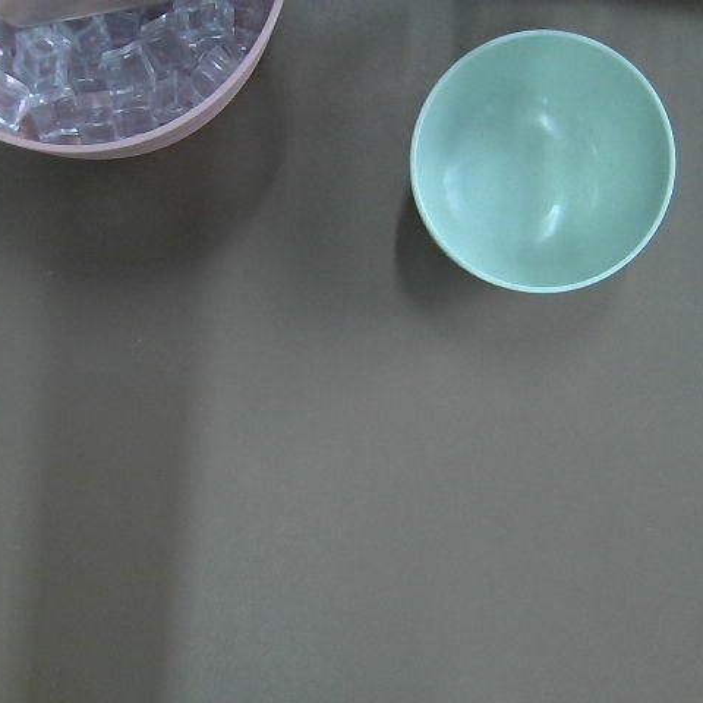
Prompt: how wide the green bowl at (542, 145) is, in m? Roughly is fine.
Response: 0.14

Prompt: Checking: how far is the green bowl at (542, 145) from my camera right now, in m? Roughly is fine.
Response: 0.40

